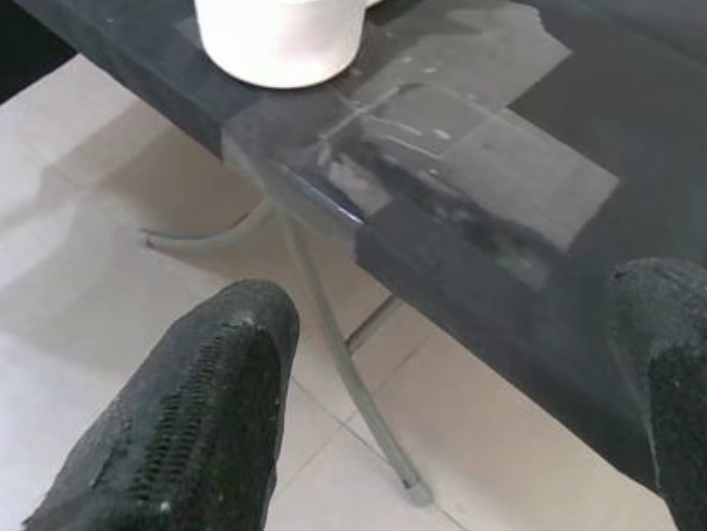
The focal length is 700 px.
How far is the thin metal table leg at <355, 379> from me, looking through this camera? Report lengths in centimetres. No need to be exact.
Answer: Roughly 87 cm
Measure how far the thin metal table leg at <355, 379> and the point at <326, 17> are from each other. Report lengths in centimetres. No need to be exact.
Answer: Roughly 67 cm
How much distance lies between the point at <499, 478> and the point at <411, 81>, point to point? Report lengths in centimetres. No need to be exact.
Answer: Roughly 72 cm
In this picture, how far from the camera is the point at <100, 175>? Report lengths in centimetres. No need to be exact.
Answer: Roughly 106 cm
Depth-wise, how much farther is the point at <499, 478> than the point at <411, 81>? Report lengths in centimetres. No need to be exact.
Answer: Roughly 62 cm
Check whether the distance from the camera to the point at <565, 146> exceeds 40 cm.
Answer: No
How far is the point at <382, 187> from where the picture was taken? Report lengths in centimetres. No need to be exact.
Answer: Roughly 24 cm
